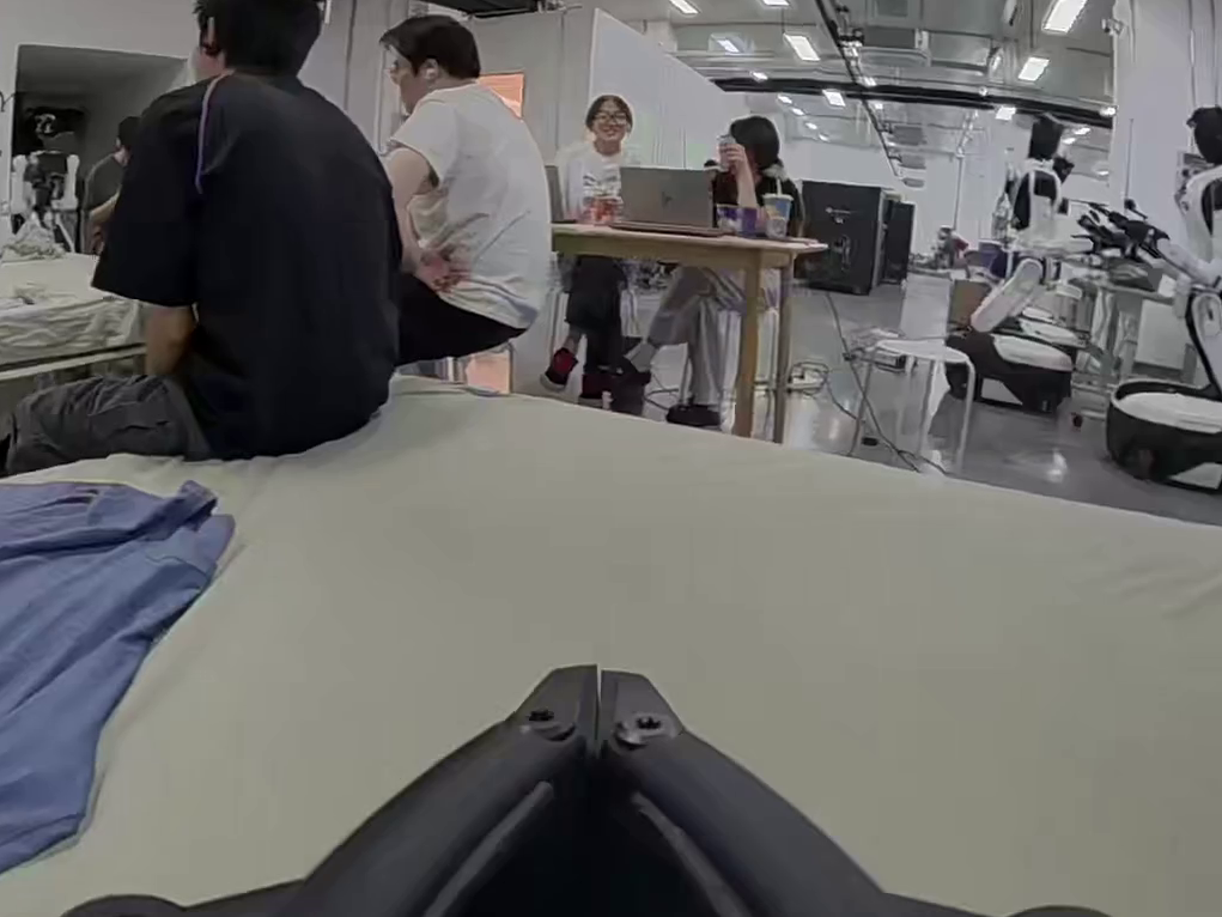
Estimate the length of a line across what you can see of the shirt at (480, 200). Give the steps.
Physical size: about 58.4 cm
Endpoints: (449, 86), (515, 326)
Apparent size = sqrt((515 - 449)^2 + (326 - 86)^2) = 249 px
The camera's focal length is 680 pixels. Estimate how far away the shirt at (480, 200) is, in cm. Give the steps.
Depth = focal length * physical size / apparent size = 680 * 58.4 / 249 = 159.5 cm
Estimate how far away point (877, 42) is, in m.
7.085
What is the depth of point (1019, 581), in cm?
58.7
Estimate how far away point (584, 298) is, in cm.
265.5
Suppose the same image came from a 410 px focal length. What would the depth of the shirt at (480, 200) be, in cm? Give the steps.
Depth = focal length * physical size / apparent size = 410 * 58.4 / 249 = 96.2 cm
